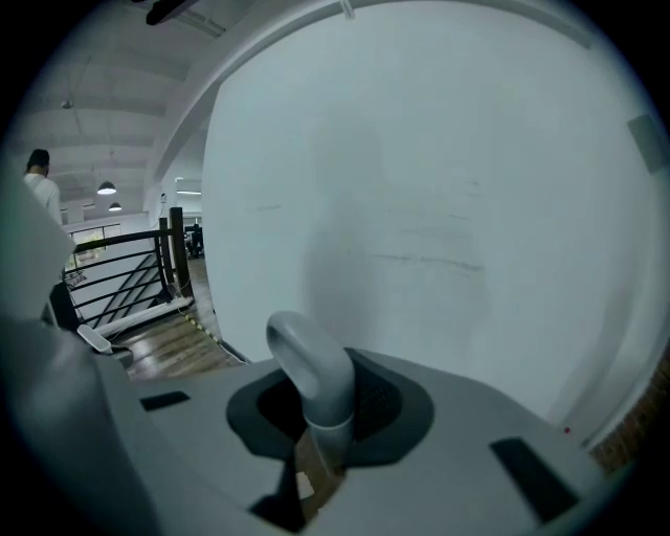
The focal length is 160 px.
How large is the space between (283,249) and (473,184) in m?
0.61

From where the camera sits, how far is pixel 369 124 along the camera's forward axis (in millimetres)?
347

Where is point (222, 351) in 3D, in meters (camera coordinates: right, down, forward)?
(-0.955, 0.690, 1.077)

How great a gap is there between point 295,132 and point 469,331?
0.83 m

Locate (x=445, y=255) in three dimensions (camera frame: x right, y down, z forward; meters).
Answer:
(0.271, -0.033, 0.347)

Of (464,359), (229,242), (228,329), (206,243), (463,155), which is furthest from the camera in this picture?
(228,329)

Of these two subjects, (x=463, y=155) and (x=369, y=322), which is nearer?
(x=463, y=155)

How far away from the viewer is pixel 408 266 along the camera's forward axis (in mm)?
393

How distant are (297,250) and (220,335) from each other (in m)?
1.41

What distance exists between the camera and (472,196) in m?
0.29

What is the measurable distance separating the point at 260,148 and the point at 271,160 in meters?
0.11

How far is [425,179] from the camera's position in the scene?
1.079 ft

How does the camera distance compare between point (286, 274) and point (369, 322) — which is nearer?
point (369, 322)

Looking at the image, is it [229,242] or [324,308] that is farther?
[229,242]

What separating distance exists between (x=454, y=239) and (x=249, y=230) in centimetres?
73.4

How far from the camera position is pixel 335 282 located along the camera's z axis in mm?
497

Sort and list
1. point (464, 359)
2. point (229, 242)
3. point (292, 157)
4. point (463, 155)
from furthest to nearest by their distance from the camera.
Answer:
point (229, 242)
point (292, 157)
point (464, 359)
point (463, 155)

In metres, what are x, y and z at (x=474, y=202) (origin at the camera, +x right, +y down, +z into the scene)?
(0.329, -0.159, 0.289)

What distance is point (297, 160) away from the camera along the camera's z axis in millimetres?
464

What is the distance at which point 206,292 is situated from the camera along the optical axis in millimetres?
1989

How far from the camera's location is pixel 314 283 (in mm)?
533

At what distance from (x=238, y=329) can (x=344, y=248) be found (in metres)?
0.88

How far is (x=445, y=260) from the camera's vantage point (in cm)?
34.9
